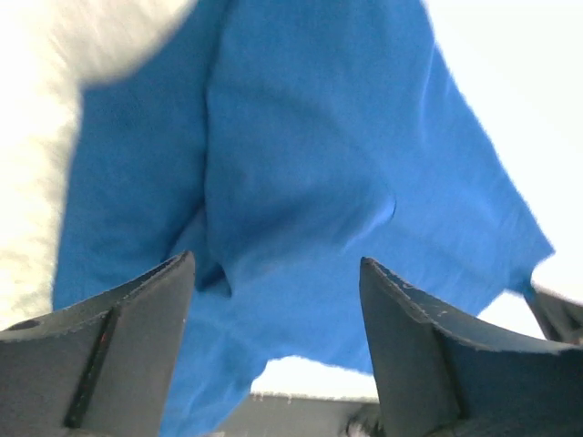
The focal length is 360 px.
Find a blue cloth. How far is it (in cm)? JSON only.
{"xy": [298, 138], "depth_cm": 23.2}
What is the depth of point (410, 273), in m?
0.41
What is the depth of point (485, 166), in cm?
34.9
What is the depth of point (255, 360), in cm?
34.5
